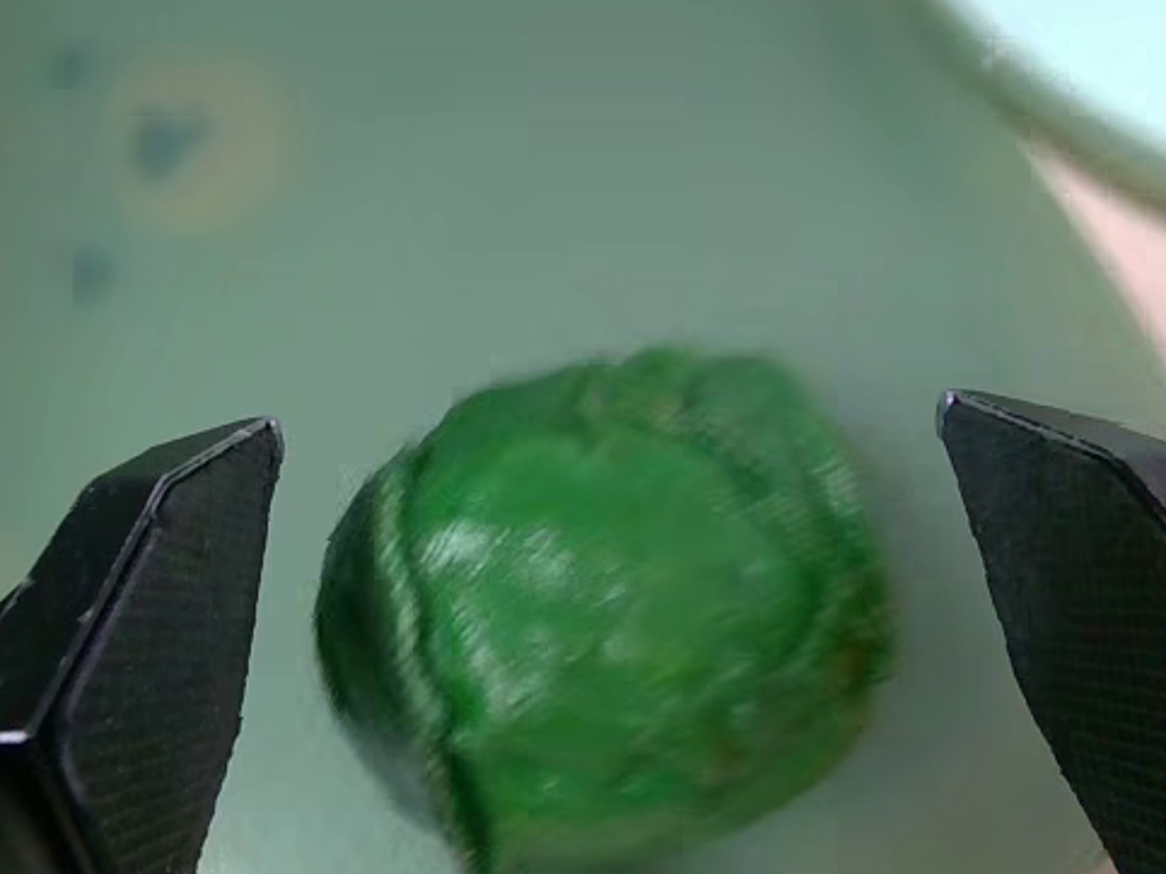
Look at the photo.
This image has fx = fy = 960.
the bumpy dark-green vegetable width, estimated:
6 centimeters
